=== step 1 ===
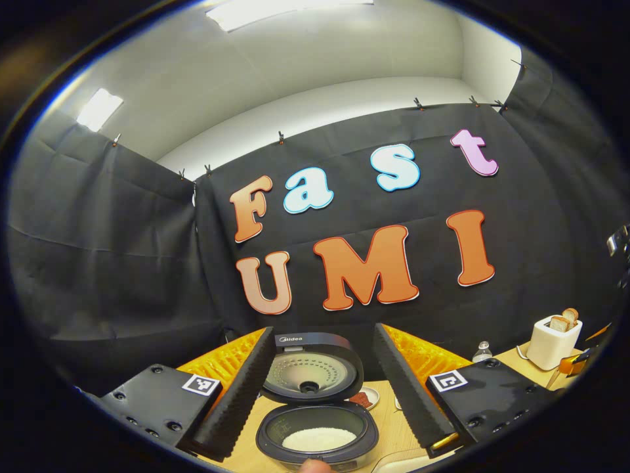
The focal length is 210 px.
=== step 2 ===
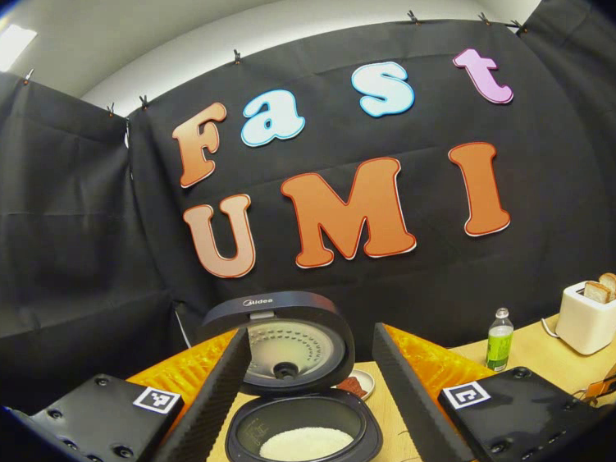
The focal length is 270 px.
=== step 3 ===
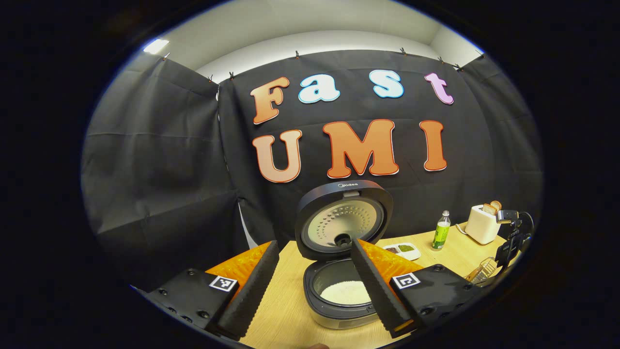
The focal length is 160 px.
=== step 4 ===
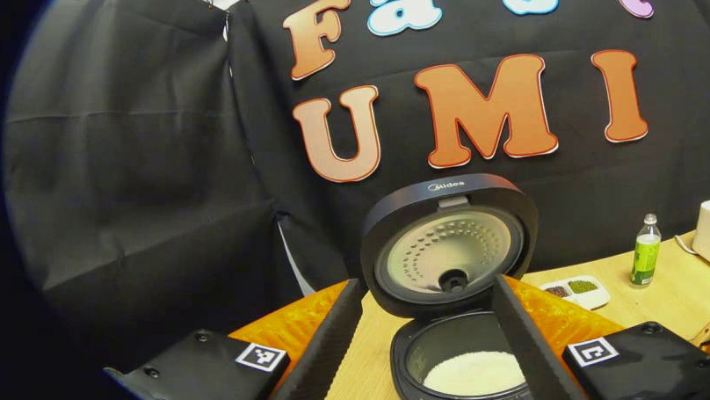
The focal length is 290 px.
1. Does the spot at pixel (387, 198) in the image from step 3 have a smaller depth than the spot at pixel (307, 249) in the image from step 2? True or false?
true
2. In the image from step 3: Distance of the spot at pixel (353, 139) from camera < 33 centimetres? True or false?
false
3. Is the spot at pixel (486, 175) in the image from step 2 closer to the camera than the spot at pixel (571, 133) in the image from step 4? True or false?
false
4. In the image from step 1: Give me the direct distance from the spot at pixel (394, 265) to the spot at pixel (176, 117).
229.4 centimetres
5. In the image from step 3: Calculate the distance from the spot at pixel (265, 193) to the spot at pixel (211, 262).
61.2 centimetres
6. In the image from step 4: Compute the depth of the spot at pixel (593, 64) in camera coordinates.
45.3 centimetres
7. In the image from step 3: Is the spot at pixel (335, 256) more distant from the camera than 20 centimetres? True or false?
true
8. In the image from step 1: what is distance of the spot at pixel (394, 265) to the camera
68.4 centimetres
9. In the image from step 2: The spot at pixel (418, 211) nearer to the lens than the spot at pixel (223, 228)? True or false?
true
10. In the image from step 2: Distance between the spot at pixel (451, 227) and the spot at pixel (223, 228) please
72.8 centimetres
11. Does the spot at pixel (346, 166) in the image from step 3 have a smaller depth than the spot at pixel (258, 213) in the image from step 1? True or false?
true
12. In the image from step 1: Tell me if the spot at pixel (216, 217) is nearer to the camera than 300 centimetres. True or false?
true
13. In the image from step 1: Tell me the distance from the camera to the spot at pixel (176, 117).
139.2 centimetres
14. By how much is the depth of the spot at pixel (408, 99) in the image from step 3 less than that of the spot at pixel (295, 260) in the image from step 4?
55.2 centimetres
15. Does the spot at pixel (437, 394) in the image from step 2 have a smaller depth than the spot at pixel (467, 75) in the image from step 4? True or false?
true
